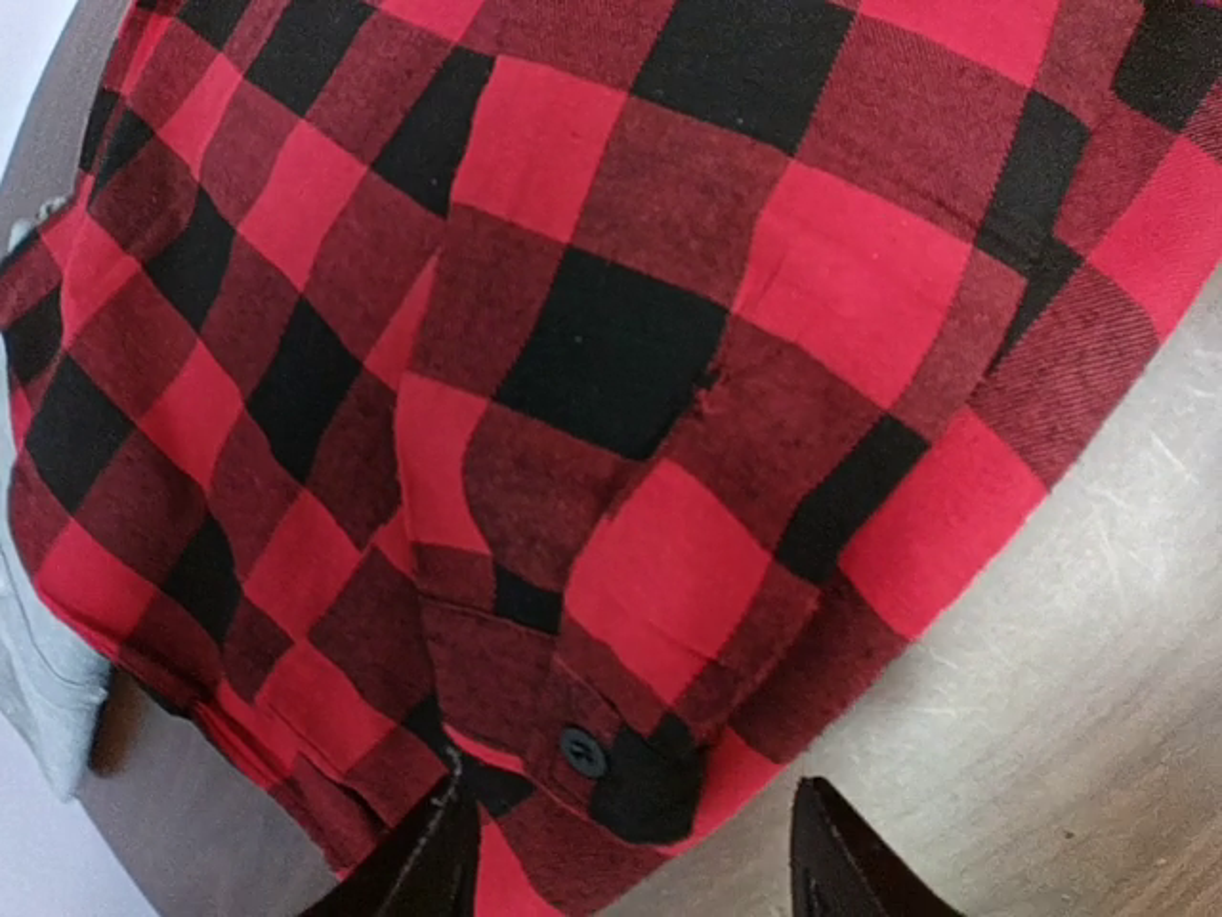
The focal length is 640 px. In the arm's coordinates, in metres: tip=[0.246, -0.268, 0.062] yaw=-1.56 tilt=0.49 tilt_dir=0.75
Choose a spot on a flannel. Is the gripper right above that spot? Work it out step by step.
Flannel: pixel (537, 386)
Spot straight below the gripper: (684, 733)
Offset right in the picture: about -0.035 m
Offset up in the picture: about 0.069 m
Picture right, in the arm's axes = (cos(yaw), sin(yaw)) = (cos(-1.56), sin(-1.56)) = (0.011, -1.000)
Picture up, in the arm's axes = (-sin(yaw), cos(yaw)) = (1.000, 0.011)
Move = offset right * picture right + offset up * picture up = -0.035 * (0.011, -1.000) + 0.069 * (1.000, 0.011) = (0.069, 0.036) m
Goal = tip + move = (0.246, -0.268) + (0.069, 0.036) = (0.315, -0.232) m
Distance to move = sqrt(0.069^2 + 0.036^2) = 0.078 m
Lined up (within 0.02 m)? 0.078 >= 0.02, so no
